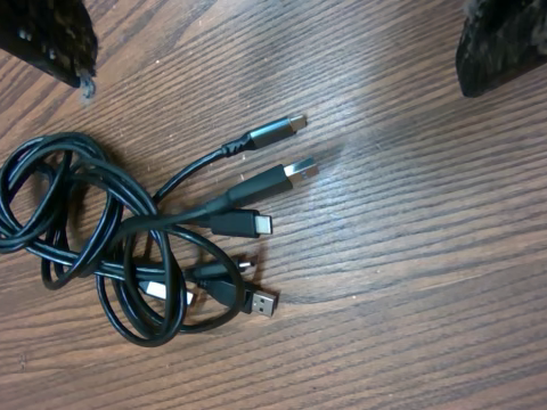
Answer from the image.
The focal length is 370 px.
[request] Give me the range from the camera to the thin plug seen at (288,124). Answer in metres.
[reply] 0.183 metres
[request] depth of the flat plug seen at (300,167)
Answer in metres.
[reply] 0.147 metres
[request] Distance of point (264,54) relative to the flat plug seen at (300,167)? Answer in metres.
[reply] 0.076 metres
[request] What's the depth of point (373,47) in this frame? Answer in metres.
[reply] 0.173 metres
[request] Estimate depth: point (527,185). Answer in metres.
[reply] 0.164 metres
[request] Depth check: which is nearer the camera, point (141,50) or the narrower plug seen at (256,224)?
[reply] The narrower plug seen at (256,224)
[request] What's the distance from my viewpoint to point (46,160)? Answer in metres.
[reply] 0.242 metres
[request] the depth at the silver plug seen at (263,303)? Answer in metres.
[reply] 0.205 metres
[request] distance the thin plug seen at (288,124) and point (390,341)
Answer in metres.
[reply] 0.125 metres
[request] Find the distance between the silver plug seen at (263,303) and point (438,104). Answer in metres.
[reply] 0.134 metres
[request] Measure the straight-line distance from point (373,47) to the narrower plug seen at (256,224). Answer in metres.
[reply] 0.100 metres
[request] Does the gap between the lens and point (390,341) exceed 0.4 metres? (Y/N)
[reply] N
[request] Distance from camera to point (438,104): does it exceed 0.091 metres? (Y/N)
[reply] Y
